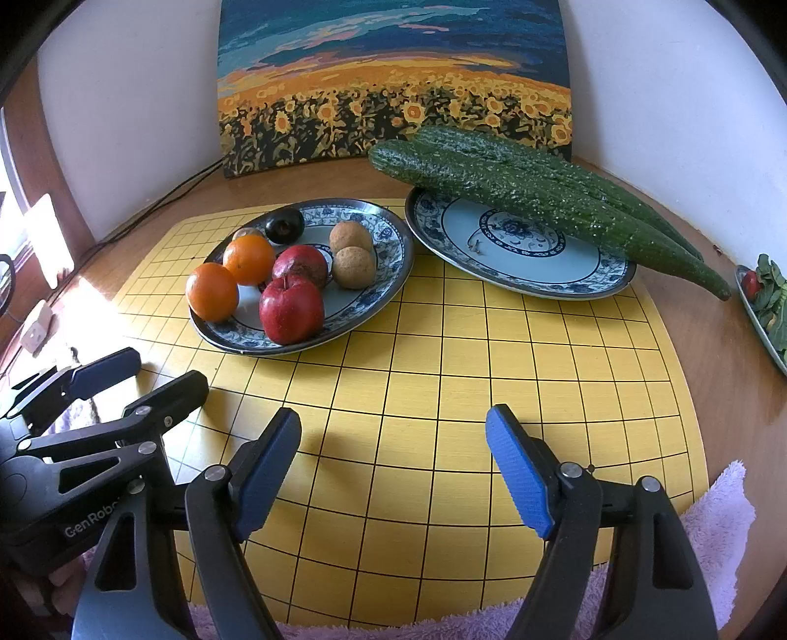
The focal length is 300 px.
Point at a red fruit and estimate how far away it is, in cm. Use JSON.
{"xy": [290, 303], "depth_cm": 12.7}
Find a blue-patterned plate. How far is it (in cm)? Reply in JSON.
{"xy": [517, 254], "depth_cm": 18.5}
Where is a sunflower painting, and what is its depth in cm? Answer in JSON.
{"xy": [315, 80], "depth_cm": 28.2}
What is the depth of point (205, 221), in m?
0.27
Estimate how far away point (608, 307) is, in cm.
15.9
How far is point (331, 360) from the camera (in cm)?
14.7
